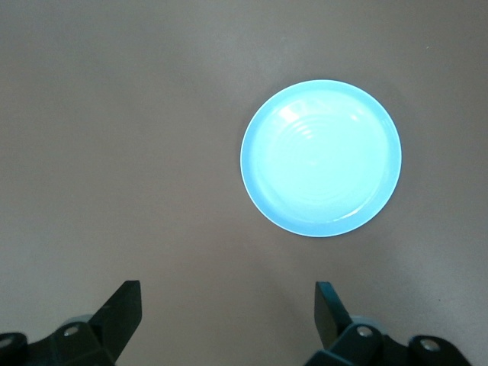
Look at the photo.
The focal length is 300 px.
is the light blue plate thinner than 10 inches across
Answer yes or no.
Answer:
Yes.
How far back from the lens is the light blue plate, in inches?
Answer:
~14.2 inches.
